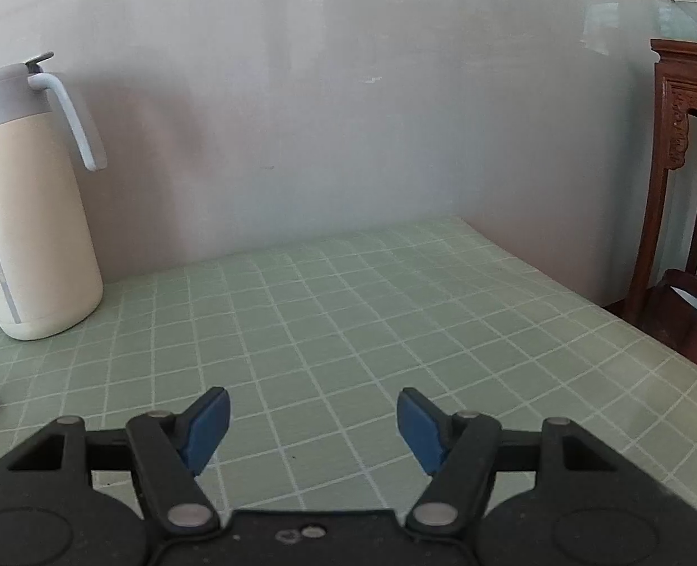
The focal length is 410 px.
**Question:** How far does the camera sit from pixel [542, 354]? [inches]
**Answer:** 11.2 inches

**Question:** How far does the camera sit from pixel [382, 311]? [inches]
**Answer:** 14.0 inches

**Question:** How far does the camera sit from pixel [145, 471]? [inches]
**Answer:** 2.5 inches

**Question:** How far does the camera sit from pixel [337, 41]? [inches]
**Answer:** 17.8 inches

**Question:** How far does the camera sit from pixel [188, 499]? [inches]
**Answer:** 2.3 inches

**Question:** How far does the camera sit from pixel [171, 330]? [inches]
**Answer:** 13.3 inches

